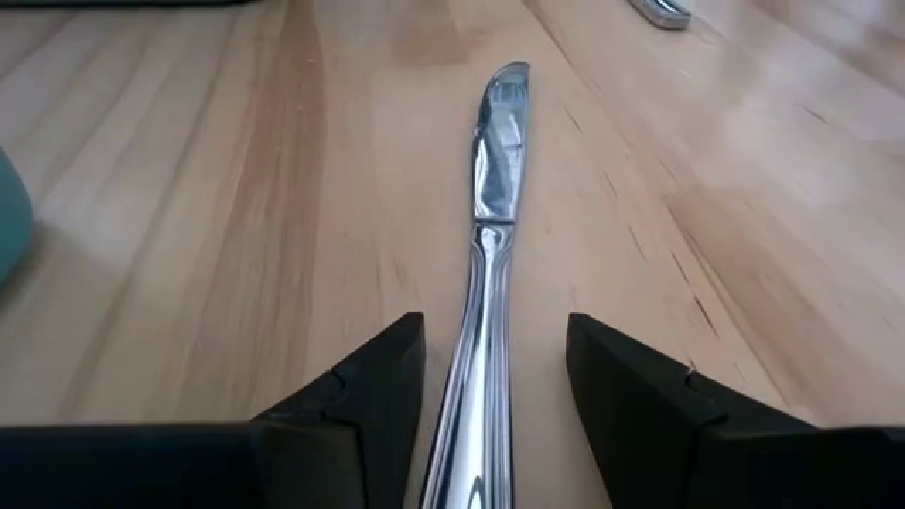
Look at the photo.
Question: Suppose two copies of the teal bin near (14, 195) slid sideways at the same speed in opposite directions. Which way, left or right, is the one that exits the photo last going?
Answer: Right.

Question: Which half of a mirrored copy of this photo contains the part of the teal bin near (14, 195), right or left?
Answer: Right.

